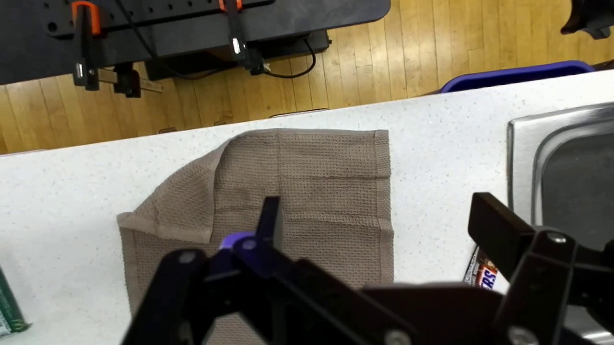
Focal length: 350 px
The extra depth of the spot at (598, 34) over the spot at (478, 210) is four inches.
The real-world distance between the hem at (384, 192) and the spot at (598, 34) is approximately ten inches.
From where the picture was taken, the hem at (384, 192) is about eighteen inches away.
